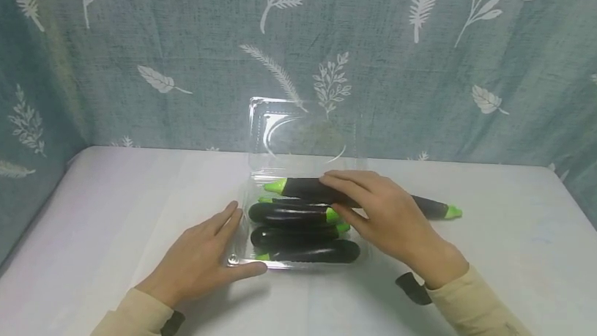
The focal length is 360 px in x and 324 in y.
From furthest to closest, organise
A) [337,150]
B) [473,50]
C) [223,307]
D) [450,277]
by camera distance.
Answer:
[337,150] > [473,50] > [223,307] > [450,277]

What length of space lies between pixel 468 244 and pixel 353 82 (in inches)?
14.83

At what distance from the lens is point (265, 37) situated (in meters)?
0.60

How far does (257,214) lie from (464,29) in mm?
489

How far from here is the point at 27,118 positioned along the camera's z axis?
0.54 meters

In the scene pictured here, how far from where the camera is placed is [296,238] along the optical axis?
593 millimetres

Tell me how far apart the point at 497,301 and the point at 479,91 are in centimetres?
41.8

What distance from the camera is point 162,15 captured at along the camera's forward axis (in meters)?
0.57

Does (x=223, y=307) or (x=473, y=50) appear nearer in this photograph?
(x=223, y=307)

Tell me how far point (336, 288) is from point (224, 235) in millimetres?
191

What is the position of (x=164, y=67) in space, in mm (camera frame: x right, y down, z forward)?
(-244, -202, 628)

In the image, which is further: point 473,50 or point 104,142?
point 104,142

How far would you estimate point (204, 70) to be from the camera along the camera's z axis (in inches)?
25.13

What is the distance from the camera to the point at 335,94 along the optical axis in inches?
26.59

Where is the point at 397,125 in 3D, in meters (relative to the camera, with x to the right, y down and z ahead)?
(0.199, -0.094, 0.707)

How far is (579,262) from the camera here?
60.5cm

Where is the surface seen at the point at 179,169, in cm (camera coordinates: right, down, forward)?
(-24.0, 0.3, 72.0)

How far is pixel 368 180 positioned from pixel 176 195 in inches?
15.14

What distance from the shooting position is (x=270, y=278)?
569mm

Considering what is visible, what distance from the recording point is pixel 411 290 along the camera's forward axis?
470 millimetres

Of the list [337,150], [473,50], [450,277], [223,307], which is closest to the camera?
[450,277]

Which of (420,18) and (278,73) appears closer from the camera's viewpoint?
(420,18)

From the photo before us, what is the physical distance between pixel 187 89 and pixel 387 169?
1.434 ft
